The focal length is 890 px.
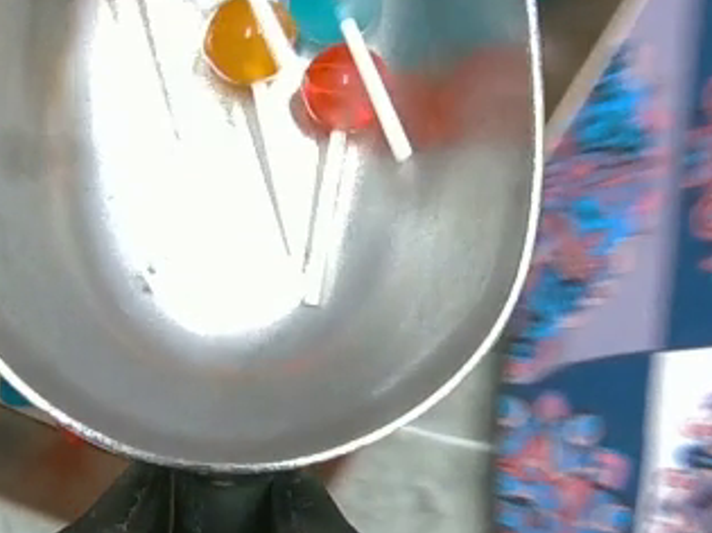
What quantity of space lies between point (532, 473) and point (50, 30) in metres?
0.210

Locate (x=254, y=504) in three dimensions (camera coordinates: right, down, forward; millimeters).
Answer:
(-13, 31, 112)

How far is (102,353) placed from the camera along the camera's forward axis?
0.114 m

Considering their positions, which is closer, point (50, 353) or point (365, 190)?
point (50, 353)

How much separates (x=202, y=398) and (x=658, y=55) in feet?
0.631

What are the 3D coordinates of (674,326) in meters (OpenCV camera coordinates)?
(0.097, 0.019, 0.285)

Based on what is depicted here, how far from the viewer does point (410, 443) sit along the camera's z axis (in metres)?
0.269

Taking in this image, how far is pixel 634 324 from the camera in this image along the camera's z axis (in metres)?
0.280

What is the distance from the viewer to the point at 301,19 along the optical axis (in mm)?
121

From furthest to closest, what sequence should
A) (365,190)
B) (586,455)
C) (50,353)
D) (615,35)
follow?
(586,455)
(615,35)
(365,190)
(50,353)

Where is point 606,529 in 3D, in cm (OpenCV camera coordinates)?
(8.3, 8.7, 29.6)

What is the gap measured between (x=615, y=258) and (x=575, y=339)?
26 millimetres

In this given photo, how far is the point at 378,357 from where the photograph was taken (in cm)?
12.2

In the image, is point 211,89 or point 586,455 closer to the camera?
point 211,89

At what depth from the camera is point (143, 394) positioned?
0.372 ft

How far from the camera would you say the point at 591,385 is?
28.0 centimetres

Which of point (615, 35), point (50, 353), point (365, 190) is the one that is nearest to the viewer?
point (50, 353)

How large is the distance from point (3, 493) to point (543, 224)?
0.160m

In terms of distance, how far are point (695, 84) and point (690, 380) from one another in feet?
0.299

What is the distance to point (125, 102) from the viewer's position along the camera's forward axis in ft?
0.388

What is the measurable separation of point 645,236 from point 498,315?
17.5 centimetres

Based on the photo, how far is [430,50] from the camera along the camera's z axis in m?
0.122

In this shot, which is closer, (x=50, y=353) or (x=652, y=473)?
(x=50, y=353)
